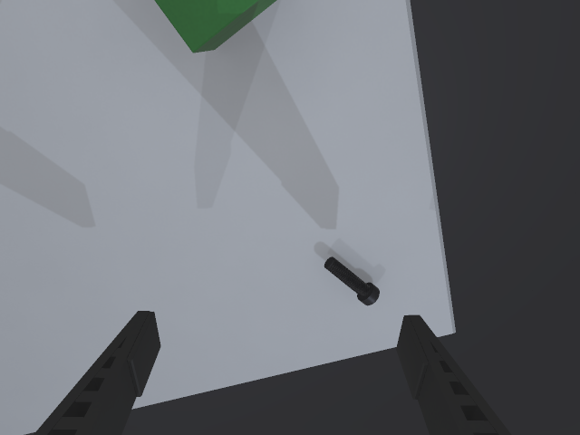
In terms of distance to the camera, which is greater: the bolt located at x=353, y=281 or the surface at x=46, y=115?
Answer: the bolt located at x=353, y=281
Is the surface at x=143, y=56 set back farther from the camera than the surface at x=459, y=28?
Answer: no
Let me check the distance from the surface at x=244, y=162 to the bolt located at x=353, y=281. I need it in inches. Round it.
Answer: about 3 inches
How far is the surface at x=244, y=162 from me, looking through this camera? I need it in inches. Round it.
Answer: about 5 inches
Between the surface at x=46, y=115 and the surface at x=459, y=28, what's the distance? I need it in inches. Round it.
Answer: about 33 inches
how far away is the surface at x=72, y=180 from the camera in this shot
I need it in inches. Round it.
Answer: about 5 inches
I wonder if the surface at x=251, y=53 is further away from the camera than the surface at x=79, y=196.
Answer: no
